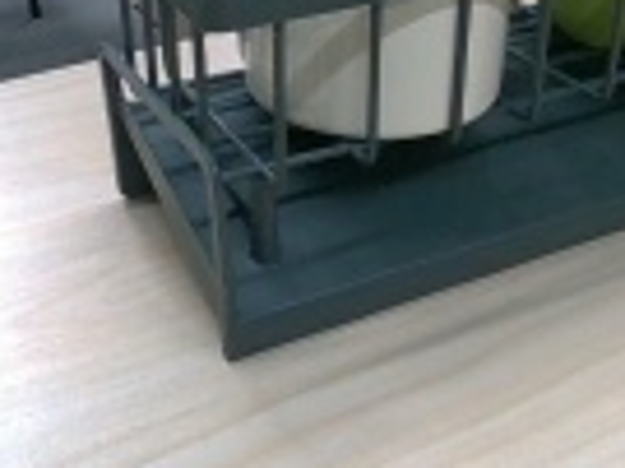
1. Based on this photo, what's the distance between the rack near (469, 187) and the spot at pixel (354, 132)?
roughly 5.4 cm
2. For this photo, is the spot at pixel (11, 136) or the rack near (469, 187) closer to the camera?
the rack near (469, 187)
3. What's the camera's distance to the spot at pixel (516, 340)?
roughly 28.9 cm
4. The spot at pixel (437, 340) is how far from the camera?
roughly 28.9 cm
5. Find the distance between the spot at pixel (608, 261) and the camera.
roughly 32.0 cm
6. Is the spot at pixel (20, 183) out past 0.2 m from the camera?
yes
